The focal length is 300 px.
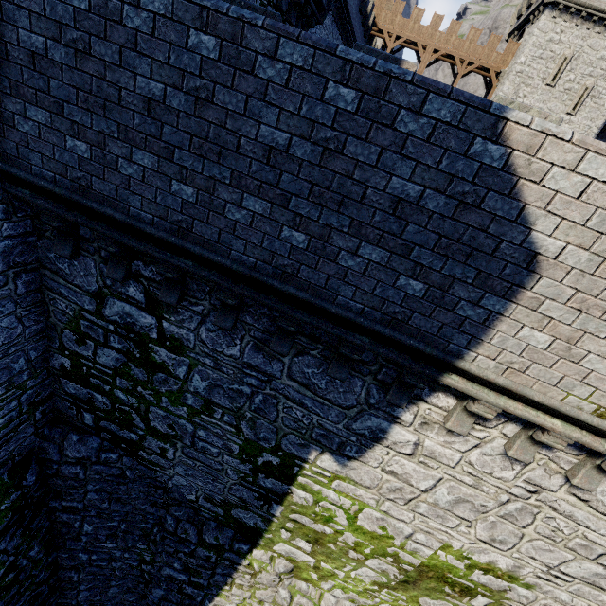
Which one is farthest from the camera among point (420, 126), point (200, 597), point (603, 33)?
point (603, 33)

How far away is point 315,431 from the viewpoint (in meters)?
5.66

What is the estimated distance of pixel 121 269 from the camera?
196 inches

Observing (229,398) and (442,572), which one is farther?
(442,572)

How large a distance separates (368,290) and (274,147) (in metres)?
1.96

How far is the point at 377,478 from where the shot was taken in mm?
5793

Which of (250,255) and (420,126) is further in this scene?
(250,255)

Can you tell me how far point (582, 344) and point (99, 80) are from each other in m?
6.22

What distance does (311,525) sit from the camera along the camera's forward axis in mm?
6965

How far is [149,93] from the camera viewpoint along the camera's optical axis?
338cm

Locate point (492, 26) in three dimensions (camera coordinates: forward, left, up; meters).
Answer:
(52.78, -33.07, 48.08)

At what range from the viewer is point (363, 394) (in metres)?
5.04

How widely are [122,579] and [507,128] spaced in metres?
13.6

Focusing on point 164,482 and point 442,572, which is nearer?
point 442,572

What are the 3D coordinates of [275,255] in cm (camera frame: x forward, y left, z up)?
(383, 35, 61)

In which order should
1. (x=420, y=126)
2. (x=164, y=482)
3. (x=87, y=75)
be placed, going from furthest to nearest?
(x=164, y=482) > (x=87, y=75) > (x=420, y=126)

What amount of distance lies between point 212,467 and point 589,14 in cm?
4320

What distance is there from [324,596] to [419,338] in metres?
8.50

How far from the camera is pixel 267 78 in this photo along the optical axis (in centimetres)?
305

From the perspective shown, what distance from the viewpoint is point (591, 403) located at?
3650 millimetres

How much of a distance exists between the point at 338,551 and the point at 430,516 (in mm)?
2676

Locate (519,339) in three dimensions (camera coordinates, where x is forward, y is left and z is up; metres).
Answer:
(3.54, -2.52, -0.43)

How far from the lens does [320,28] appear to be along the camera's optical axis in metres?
21.4
